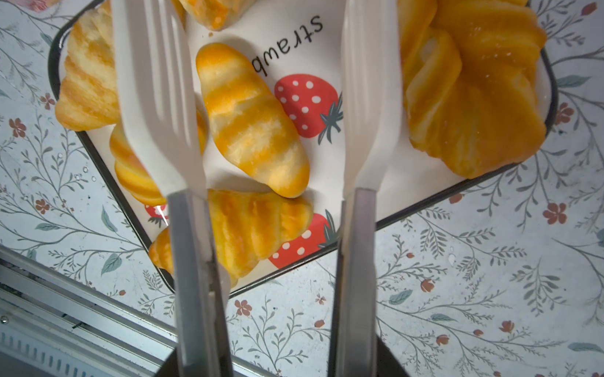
1. How much farther from the viewer is pixel (461, 373) than the small croissant located at (252, 121)?
Approximately 79 millimetres
2. Measure the small croissant located at (252, 121) to pixel (209, 15), straight line.
Approximately 74 millimetres
3. Which has more distance from the camera: pixel (356, 339) or pixel (209, 15)?
Pixel (209, 15)
4. please estimate depth for pixel (39, 189)
Approximately 237 millimetres
5. Estimate the camera's range to pixel (505, 137).
Approximately 173 millimetres
